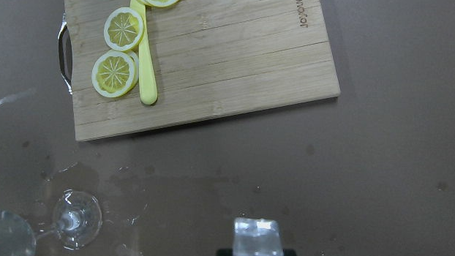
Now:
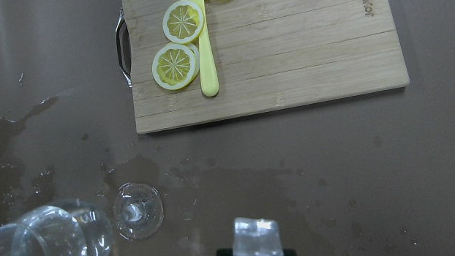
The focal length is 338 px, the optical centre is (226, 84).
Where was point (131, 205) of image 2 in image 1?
[69, 213]
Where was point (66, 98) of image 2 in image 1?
[7, 104]
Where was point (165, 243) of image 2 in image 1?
[103, 251]
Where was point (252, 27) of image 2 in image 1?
[192, 36]
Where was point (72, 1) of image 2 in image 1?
[16, 5]
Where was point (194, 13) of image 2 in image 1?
[134, 21]
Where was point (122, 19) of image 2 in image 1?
[65, 25]
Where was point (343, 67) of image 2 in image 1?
[278, 77]
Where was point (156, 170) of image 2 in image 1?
[95, 178]
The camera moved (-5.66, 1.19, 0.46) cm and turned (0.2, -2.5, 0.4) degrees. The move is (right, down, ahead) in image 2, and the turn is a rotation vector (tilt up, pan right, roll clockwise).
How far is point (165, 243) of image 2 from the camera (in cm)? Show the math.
Match in image 1: (103, 251)
Lens distortion: small
Without the rotation = (103, 251) rotated by (-0.2, 2.5, -0.4) degrees = (120, 251)
Disparity in x = 120 − 165 = -45 px
Pixels from centre = 120 − 226 = -106 px
Depth = (focal length × move right − pixels from centre × move ahead) / disparity = (338 × (-5.66) − (-106) × 0.46) / (-45) = (-1913.08 − (-48.76)) / (-45) = -1864.32 / (-45) = 41.4 cm
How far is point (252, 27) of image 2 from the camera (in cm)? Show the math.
Match in image 1: (192, 36)
Lens distortion: small
Without the rotation = (192, 36) rotated by (-0.2, 2.5, -0.4) degrees = (207, 38)
Disparity in x = 207 − 252 = -45 px
Pixels from centre = 207 − 226 = -19 px
Depth = (focal length × move right − pixels from centre × move ahead) / disparity = (338 × (-5.66) − (-19) × 0.46) / (-45) = (-1913.08 − (-8.74)) / (-45) = -1904.34 / (-45) = 42.3 cm
